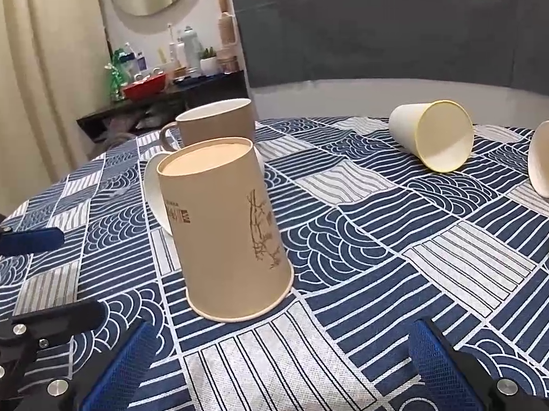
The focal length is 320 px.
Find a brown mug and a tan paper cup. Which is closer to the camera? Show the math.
Brown mug: pixel (232, 118), depth ≈ 34.5 cm
Tan paper cup: pixel (237, 272), depth ≈ 15.8 cm
Depths: 15.8 < 34.5
Closer: tan paper cup
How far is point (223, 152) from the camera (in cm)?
15.0
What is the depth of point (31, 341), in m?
0.103
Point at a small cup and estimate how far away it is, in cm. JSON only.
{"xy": [436, 131], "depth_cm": 27.2}
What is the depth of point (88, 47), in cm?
99.0
